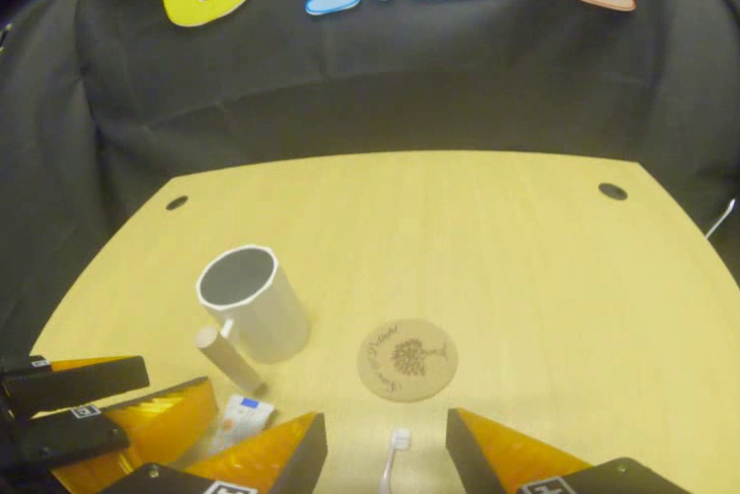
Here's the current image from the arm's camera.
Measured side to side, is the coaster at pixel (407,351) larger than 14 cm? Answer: nope
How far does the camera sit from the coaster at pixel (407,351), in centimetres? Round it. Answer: 27 cm
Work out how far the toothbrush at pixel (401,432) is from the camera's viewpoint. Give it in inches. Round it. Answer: 9 in
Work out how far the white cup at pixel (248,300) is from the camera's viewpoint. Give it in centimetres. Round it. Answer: 21 cm
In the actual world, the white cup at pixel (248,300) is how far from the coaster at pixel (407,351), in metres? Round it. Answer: 0.14 m
